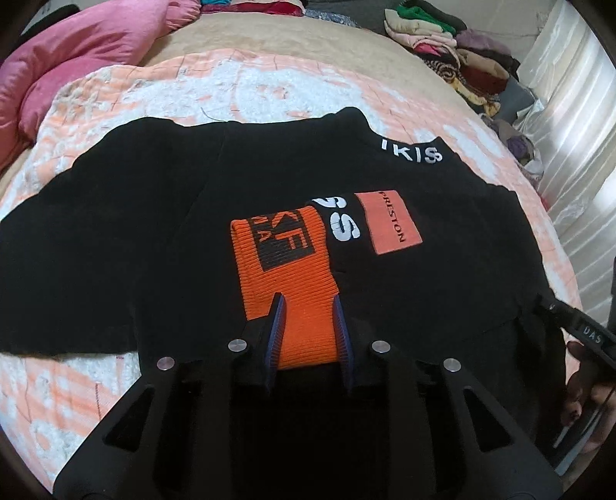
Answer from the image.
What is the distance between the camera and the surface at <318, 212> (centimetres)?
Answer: It's 13.9 cm away.
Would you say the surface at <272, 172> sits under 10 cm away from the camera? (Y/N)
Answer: N
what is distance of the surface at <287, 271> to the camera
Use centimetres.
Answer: That's 12.0 cm.
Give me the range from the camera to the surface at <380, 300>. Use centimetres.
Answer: Looks like 12.7 cm.
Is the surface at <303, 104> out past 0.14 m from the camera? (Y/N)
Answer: Y
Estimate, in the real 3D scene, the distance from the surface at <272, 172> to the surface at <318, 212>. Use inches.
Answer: Close to 1.6 in.
